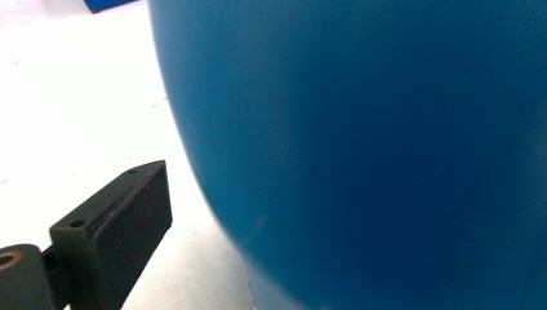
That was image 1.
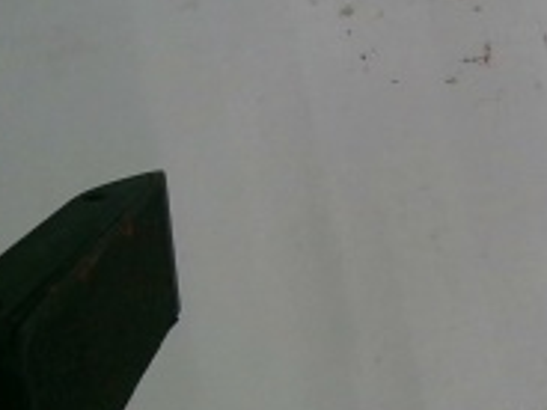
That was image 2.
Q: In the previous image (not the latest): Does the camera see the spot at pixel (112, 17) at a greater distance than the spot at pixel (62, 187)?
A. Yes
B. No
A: A
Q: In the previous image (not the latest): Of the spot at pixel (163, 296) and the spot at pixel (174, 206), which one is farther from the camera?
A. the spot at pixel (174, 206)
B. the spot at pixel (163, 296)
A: A
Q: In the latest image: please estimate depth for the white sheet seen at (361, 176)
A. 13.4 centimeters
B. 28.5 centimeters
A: B
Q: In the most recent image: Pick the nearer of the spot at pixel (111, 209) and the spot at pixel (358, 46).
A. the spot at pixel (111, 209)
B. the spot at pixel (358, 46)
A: A
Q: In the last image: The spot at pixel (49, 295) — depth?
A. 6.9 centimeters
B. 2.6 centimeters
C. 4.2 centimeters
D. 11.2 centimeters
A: A
